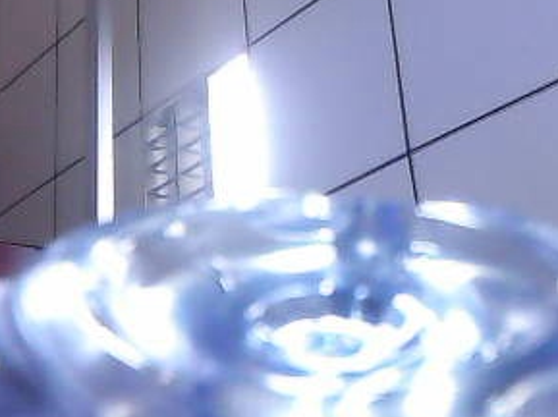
How much farther from the viewer is point <0, 37> than point <114, 203>? Tell me briefly. Estimated 73 centimetres.
How much farther from the viewer is point <114, 155> than point <257, 95>? Tell me briefly. Estimated 51 centimetres.
How far back from the lens is point <267, 29>? Tell me briefly. I'd estimate 229 centimetres.
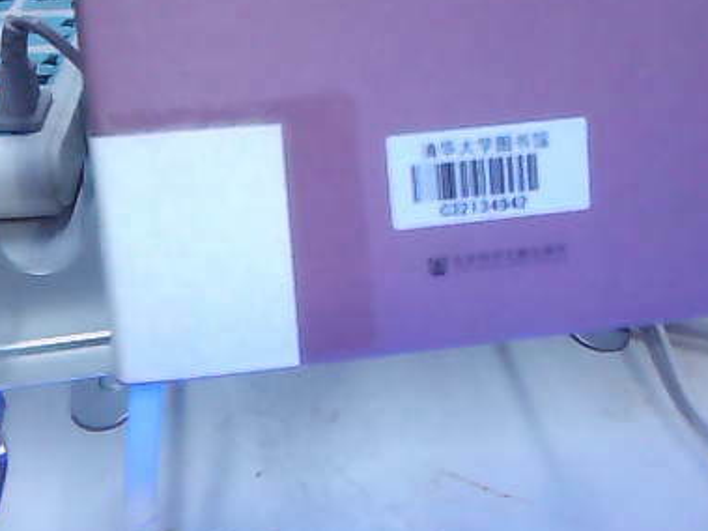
How much farther from the viewer is point <339, 475> than point <172, 189>? Tell me briefly. Estimated 10 centimetres.
How much farther from the viewer is point <393, 492> than point <703, 32>? Tell me briefly. Estimated 8 centimetres.
How far back from the lens is point <94, 38>? Tell me briefly. I'd estimate 15 centimetres.
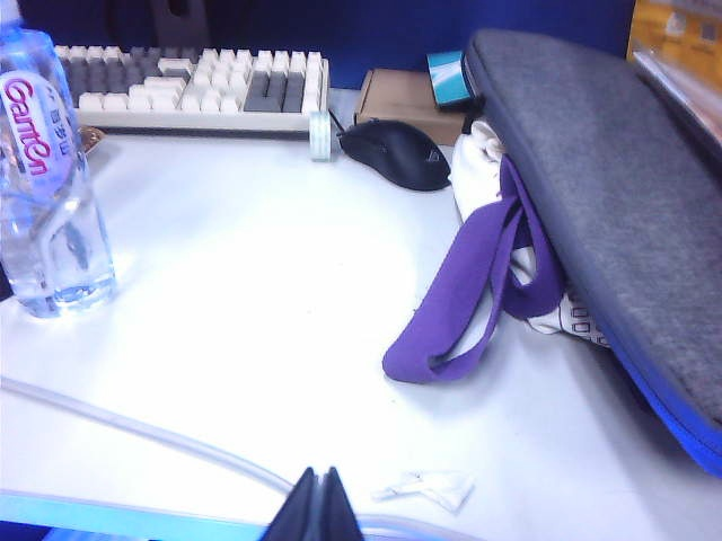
How much farther from the viewer is the purple strap at pixel <474, 293> than point <234, 429>? Tell me briefly. Estimated 7 centimetres.
How much farther from the viewer is point <510, 63> than point <51, 395>? Tell me briefly. Estimated 16 centimetres.
How far back from the lens is point <700, 143>? Tell me briefly. I'd estimate 35 centimetres.
